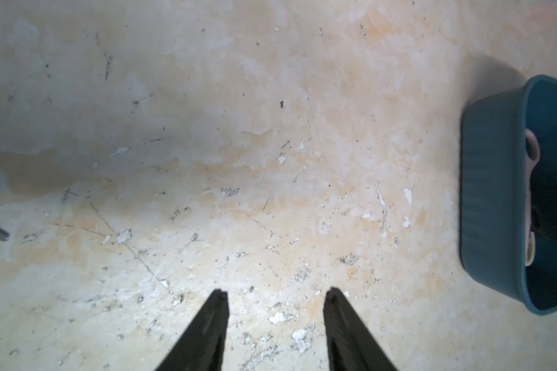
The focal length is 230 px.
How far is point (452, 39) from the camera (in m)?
0.30
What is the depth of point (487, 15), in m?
0.33
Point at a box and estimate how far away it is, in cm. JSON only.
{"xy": [489, 193], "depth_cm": 26.0}
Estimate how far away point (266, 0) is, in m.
0.20
